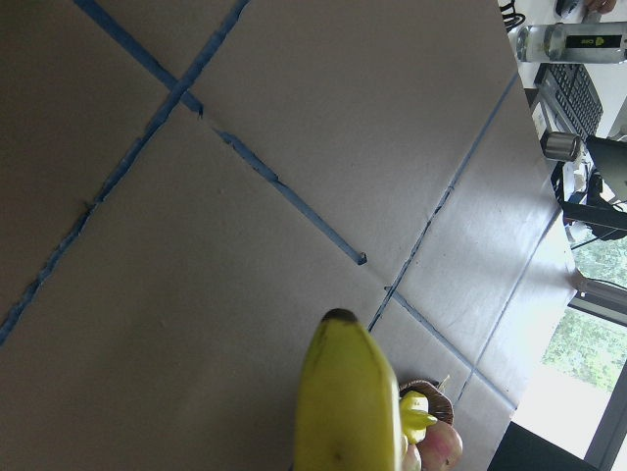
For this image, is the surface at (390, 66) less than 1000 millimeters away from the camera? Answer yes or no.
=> Yes.
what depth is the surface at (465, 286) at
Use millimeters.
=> ~783 millimeters.
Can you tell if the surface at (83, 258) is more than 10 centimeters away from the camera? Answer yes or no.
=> Yes.
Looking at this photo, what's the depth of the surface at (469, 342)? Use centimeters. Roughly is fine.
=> ~86 centimeters.
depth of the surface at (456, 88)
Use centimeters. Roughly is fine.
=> ~60 centimeters.
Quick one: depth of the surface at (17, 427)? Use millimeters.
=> ~332 millimeters.
